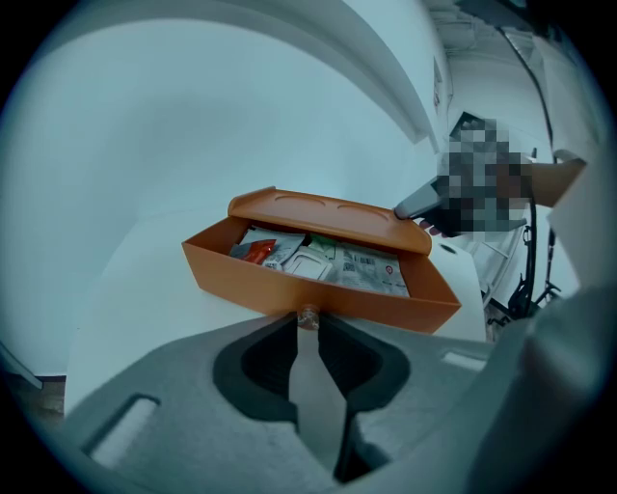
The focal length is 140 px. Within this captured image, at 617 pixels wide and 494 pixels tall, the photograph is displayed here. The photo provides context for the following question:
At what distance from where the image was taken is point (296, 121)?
0.387 meters

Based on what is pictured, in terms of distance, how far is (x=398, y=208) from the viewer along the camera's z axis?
188 millimetres

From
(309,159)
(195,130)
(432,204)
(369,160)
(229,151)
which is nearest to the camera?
(432,204)

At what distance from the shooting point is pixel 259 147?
0.375m

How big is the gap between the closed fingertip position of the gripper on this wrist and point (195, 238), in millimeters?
139

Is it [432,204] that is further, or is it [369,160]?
[369,160]

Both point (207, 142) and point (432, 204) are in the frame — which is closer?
point (432, 204)

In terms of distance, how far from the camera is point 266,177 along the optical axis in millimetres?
441

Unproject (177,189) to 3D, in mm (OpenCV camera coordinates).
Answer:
(-345, -148, 292)

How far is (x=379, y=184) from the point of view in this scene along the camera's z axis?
35.07 inches

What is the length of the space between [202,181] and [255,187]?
6.39 inches

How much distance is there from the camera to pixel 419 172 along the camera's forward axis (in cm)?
108.1

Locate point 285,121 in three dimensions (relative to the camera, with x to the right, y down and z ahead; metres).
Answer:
(-0.072, -0.389, 0.369)

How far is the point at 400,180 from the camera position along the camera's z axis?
3.528ft

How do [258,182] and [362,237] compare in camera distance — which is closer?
[362,237]

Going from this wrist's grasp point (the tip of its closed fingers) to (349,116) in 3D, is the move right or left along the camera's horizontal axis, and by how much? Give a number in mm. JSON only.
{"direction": "right", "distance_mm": 164}

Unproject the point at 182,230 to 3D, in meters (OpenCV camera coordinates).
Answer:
(-0.278, -0.034, 0.261)

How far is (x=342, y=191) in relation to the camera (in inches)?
27.75

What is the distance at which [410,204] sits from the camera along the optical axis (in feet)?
0.546

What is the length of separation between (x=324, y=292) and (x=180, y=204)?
44.3 centimetres

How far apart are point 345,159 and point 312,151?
196 mm

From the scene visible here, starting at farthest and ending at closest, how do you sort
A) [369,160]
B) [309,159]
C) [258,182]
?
[369,160] → [309,159] → [258,182]

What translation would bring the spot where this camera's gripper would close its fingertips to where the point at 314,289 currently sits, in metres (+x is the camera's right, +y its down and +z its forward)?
(-0.003, -0.019, 0.000)

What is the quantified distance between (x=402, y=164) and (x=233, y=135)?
1224 mm

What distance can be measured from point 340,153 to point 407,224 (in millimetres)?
538

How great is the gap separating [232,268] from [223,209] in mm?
342
